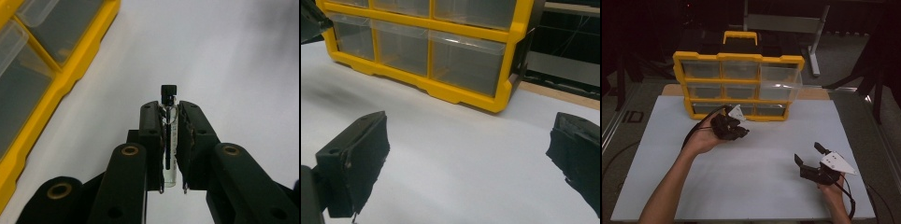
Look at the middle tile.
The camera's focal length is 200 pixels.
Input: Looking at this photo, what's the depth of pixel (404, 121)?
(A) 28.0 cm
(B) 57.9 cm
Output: A
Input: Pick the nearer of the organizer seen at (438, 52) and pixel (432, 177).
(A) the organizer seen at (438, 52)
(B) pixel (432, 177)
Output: B
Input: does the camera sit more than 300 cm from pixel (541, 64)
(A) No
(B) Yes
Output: A
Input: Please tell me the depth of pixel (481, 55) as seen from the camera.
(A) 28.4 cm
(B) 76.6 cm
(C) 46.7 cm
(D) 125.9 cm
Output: A
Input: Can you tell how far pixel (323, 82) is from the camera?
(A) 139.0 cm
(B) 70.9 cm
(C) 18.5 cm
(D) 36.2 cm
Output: D
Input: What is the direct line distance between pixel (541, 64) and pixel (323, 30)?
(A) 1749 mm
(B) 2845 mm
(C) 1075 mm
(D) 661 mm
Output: A
